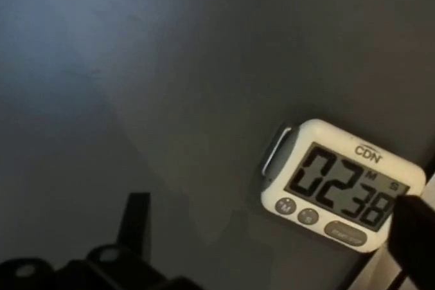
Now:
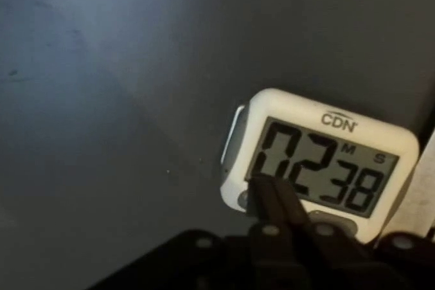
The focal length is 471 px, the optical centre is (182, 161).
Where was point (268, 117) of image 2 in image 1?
[313, 143]
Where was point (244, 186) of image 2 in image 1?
[283, 194]
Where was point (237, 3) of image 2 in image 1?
[298, 43]
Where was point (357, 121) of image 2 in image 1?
[382, 155]
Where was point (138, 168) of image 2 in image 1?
[188, 166]
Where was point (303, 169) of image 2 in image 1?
[332, 187]
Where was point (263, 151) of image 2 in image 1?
[303, 168]
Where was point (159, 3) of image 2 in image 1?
[232, 33]
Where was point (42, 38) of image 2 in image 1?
[126, 45]
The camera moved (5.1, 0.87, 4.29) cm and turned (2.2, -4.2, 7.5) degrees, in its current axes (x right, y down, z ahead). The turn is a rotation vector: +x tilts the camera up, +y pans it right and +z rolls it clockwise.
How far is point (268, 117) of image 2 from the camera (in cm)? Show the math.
In image 1: (313, 143)
Lens distortion: small
Without the rotation = (313, 143) rotated by (-2.2, 4.2, -7.5) degrees = (348, 141)
Shift in x = 348 - 268 = 80 px
Pixels from centre = 348 - 182 = 166 px
Depth = (focal length * move right - pixels from centre * move ahead) / shift = (471 * 5.1 - 166 * 4.29) / 80 = (2402.1 - 712.14) / 80 = 1689.96 / 80 = 21.1 cm
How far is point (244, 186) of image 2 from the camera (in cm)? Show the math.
In image 1: (283, 194)
Lens distortion: small
Without the rotation = (283, 194) rotated by (-2.2, 4.2, -7.5) degrees = (325, 197)
Shift in x = 325 - 244 = 81 px
Pixels from centre = 325 - 182 = 143 px
Depth = (focal length * move right - pixels from centre * move ahead) / shift = (471 * 5.1 - 143 * 4.29) / 81 = (2402.1 - 613.47) / 81 = 1788.63 / 81 = 22.1 cm
